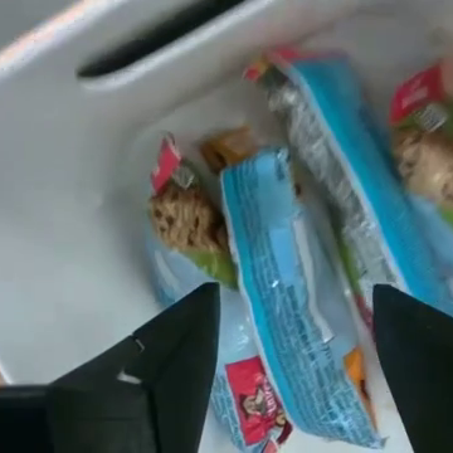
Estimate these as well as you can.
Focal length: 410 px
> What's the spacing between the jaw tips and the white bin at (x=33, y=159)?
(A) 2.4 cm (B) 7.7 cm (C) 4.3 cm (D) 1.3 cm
B
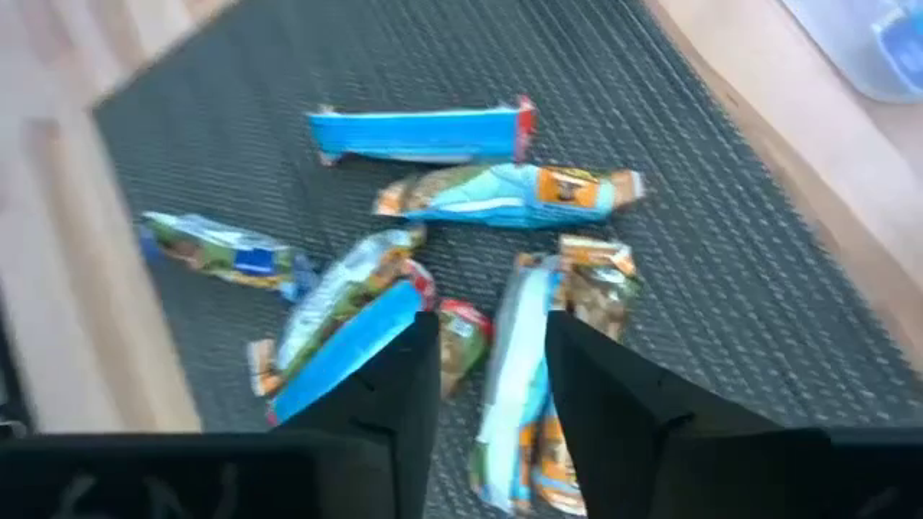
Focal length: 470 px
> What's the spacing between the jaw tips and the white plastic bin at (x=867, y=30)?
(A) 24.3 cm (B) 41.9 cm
A
